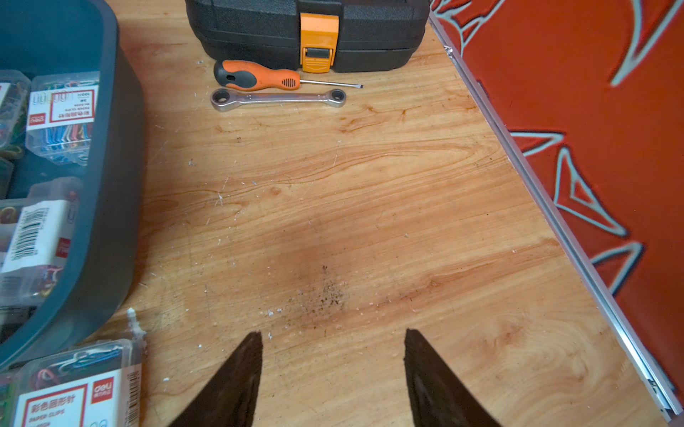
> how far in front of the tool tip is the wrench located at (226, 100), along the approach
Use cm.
19.7 cm
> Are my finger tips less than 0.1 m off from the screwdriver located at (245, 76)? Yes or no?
No
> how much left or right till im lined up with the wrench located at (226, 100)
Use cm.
Left: 11.1 cm
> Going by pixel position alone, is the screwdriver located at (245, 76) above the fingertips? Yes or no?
Yes
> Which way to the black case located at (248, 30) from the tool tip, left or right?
Left
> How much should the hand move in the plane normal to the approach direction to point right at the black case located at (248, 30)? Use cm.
Left: 8.4 cm and up: 12.8 cm
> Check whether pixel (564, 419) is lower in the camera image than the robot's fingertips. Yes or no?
Yes
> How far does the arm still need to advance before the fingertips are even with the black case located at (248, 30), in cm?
20.8 cm
